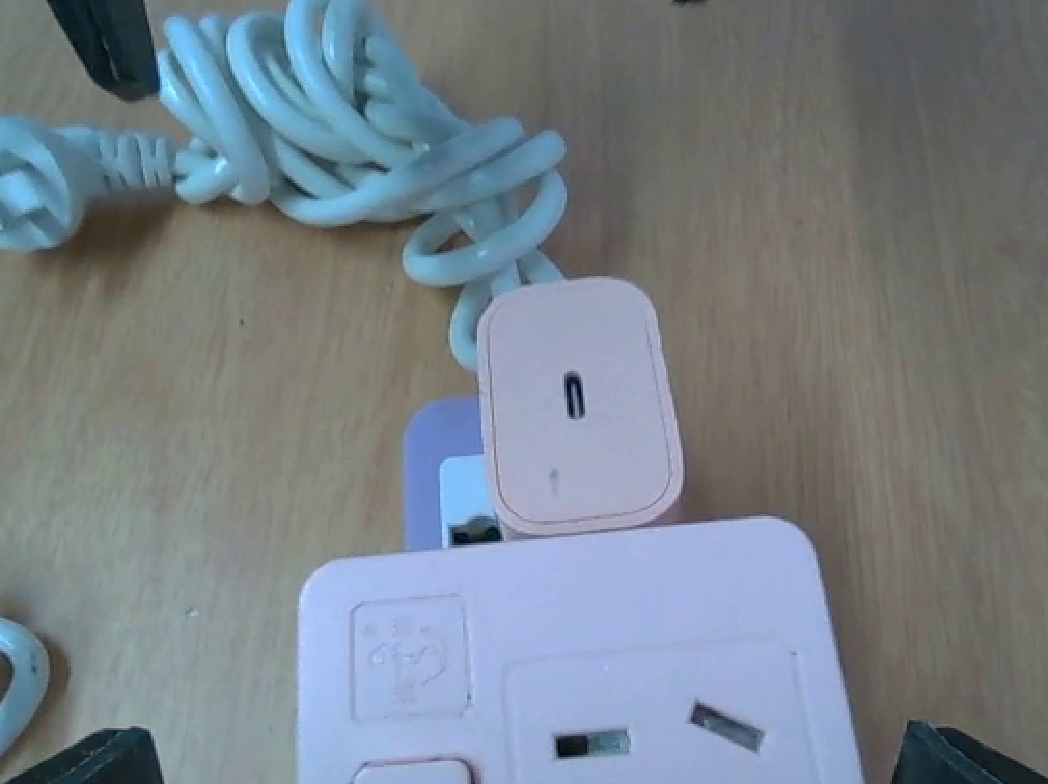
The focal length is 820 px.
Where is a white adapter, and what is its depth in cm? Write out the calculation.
Pixel: (582, 770)
Endpoints: (299, 753), (856, 753)
Size in the image = 856 - 299 = 557 px
Physical size ≈ 5.7 cm
Distance from the camera = focal length × physical size / size in the image = 820 × 5.7 / 557 = 8.4 cm
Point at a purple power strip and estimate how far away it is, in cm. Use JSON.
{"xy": [445, 428], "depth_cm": 16.7}
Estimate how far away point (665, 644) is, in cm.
8.8
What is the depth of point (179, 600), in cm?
18.8
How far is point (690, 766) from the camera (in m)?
0.083
